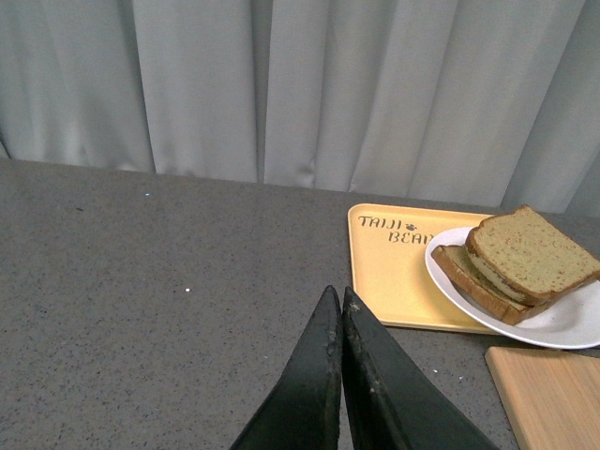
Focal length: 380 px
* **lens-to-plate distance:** 39.5 cm
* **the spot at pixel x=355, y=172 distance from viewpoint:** 60.3 cm
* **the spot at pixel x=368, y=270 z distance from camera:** 47.4 cm
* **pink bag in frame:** N
